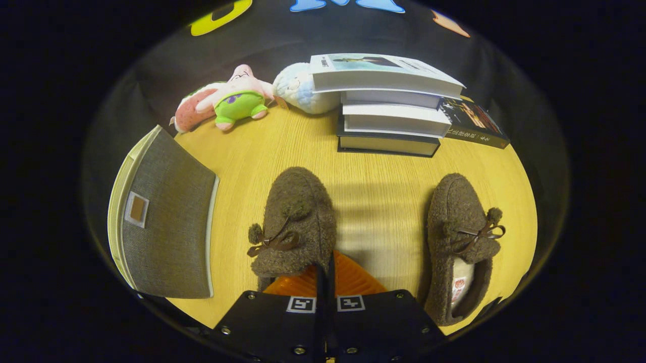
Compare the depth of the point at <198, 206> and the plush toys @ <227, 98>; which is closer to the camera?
point at <198, 206>
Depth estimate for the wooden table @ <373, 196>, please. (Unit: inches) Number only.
8.8
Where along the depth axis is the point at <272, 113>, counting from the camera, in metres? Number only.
0.364
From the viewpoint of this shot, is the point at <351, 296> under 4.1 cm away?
no
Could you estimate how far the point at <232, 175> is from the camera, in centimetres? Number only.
27.8
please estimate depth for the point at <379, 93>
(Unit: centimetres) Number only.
19.2
